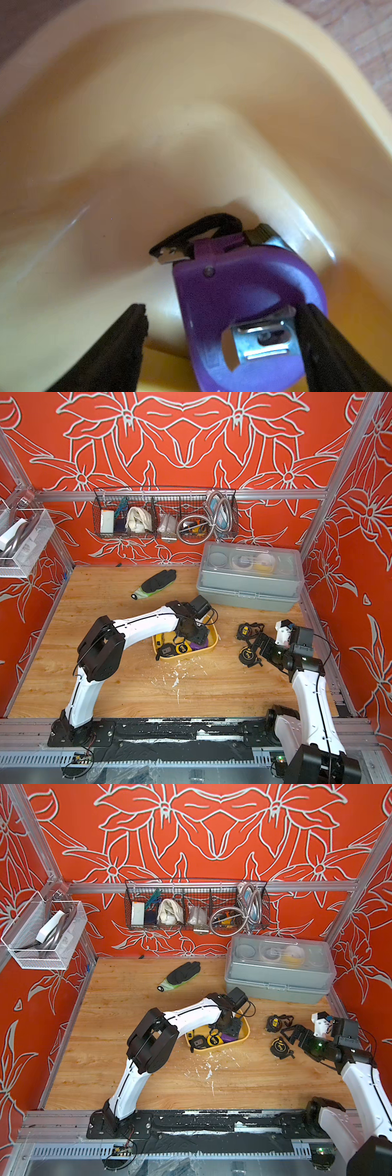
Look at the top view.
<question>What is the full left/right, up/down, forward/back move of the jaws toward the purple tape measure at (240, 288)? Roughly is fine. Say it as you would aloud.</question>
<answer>right nine millimetres, then up sixteen millimetres, then back zero millimetres</answer>
